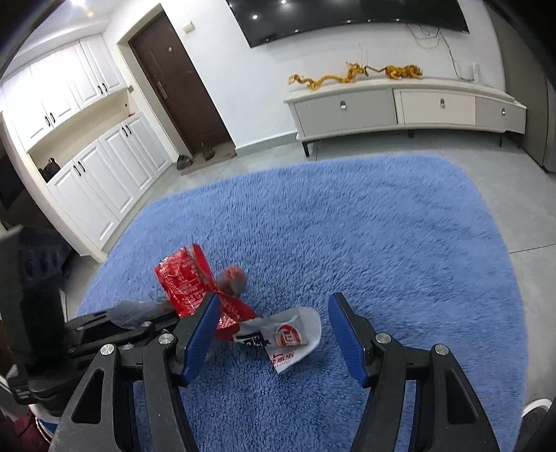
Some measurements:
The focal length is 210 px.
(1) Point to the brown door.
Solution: 181,87
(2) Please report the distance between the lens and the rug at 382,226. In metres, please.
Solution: 0.153 metres
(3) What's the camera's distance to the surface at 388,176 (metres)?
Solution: 0.187 metres
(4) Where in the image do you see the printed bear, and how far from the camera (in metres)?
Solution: can't see any printed bear
